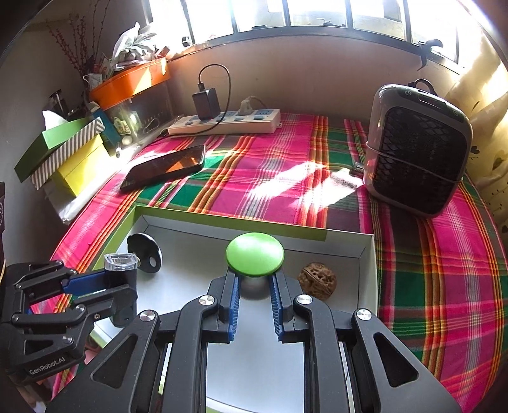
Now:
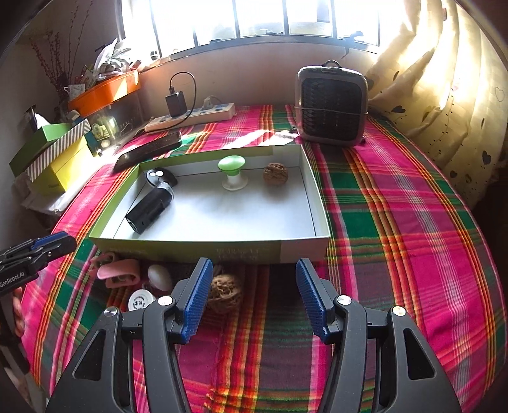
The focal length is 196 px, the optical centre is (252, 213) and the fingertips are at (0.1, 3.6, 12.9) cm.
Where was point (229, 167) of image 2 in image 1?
[247, 268]
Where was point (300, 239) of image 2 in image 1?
out of view
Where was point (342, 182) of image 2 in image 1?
[408, 296]
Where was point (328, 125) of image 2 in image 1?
[408, 185]
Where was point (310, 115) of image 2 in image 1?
[389, 166]
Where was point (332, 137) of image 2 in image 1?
[410, 203]
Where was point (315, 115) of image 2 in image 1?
[395, 168]
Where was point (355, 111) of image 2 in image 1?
[450, 176]
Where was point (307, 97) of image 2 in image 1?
[390, 137]
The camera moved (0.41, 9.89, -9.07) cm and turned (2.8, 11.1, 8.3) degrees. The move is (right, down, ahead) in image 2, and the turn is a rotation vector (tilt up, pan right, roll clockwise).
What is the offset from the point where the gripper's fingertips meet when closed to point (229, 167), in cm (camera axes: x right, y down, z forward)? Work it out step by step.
Same point in image 1: (247, 268)
Lens distortion: small
Without the rotation = (247, 268) rotated by (-2.8, -11.1, -8.3) degrees = (217, 283)
Disparity in y = 283 - 167 = 116 px
Pixels from centre = 283 - 213 = 70 px
Depth = (focal length * move down - pixels from centre * move ahead) / disparity = (196 * 9.89 - 70 * (-9.07)) / 116 = (1938.44 - (-634.9)) / 116 = 2573.34 / 116 = 22.2 cm
Right of the camera = (x - centre x) * depth / focal length = (229 - 252) * 22.2 / 196 = -2.6 cm
Down from the camera = (y - centre y) * depth / focal length = (167 - 213) * 22.2 / 196 = -5.2 cm
From the fingertips = (right, down, depth) - fingertips = (-2.6, -5.2, 22.2) - (0.1, 3.6, 12.9) = (-2.7, -8.8, 9.3) cm
Is that point where the fingertips would close? no
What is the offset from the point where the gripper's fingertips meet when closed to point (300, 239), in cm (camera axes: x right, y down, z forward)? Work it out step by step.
Same point in image 1: out of view, so can't triangulate
Estimated depth ~ 13.4 cm
Right of the camera ~ 3.4 cm
Down from the camera ~ 1.9 cm
From the fingertips = (right, down, depth) - fingertips = (3.4, 1.9, 13.4) - (0.1, 3.6, 12.9) = (3.3, -1.7, 0.5) cm
Is that point where the fingertips would close? maybe
